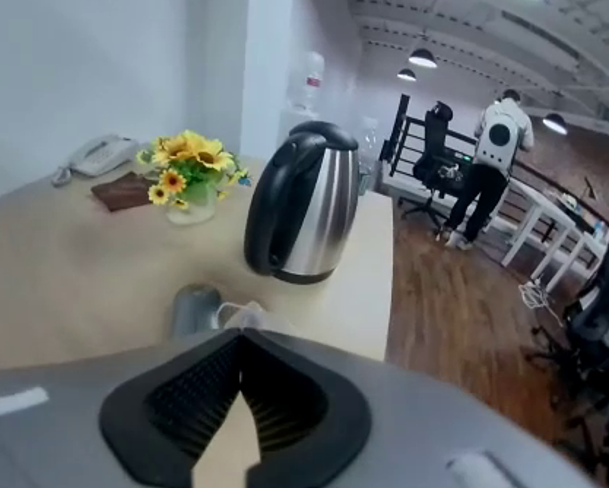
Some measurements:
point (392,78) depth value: 4.47 meters
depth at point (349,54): 3.77 meters
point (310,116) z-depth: 1.59 meters
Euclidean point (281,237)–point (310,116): 1.63 meters
